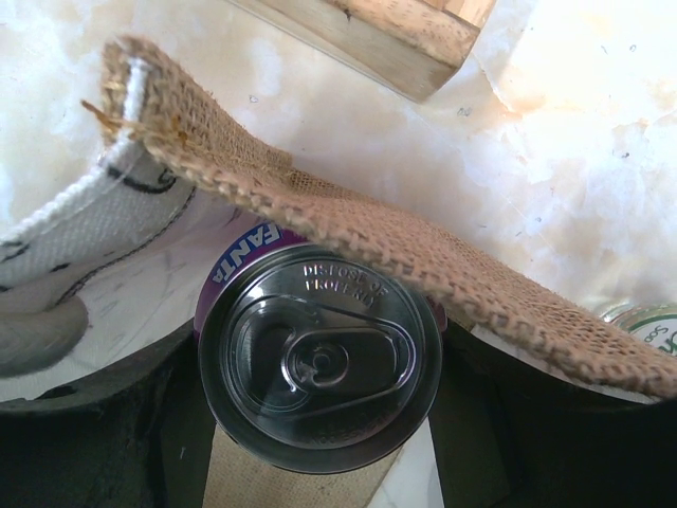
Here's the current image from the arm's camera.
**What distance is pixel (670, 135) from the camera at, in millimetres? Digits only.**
207

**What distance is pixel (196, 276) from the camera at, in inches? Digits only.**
7.9

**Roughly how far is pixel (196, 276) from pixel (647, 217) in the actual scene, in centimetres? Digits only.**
23.1

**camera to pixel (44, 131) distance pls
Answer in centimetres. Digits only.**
18.9

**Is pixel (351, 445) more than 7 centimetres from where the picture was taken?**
Yep.

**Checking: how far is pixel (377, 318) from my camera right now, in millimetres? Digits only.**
95

